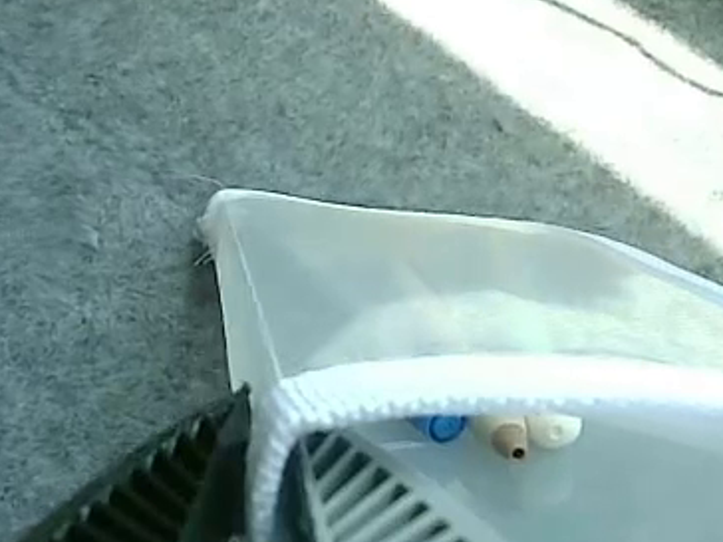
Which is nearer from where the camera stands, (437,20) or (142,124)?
(142,124)

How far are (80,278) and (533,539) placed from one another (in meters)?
0.167

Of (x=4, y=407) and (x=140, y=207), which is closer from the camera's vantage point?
(x=4, y=407)

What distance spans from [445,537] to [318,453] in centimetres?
2.4

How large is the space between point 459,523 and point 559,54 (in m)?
0.281

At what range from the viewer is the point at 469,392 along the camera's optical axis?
0.117m

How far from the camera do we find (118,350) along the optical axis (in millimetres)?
291

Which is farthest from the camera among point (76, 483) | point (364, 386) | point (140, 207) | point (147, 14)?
point (147, 14)

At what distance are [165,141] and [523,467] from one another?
164mm

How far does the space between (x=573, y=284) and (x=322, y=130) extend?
0.339ft

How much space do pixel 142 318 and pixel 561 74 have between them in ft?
0.597

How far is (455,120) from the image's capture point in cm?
33.7

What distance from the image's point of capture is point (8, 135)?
30.8 cm

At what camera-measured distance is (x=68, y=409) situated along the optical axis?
283 millimetres

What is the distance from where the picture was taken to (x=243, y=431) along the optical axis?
12.9 cm

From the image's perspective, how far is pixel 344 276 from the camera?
282mm

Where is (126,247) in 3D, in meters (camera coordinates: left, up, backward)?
(0.081, 0.008, -0.302)

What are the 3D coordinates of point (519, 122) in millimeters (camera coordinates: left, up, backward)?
(-58, 55, -341)

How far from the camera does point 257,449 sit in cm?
12.3

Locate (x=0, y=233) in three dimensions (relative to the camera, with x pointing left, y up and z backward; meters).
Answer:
(0.122, 0.013, -0.297)

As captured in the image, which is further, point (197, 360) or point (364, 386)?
point (197, 360)

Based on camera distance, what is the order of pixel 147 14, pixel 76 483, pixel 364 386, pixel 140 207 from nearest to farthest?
1. pixel 364 386
2. pixel 76 483
3. pixel 140 207
4. pixel 147 14

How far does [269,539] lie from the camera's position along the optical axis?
0.118 meters
